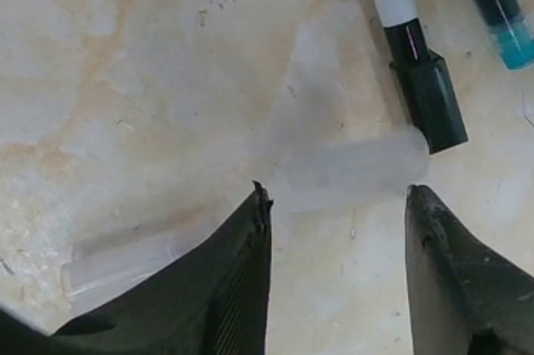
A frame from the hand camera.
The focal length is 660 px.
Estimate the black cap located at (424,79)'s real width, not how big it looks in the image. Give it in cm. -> 1.2 centimeters
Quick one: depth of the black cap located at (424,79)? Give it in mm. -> 159 millimeters
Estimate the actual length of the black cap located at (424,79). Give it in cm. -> 2.3 centimeters
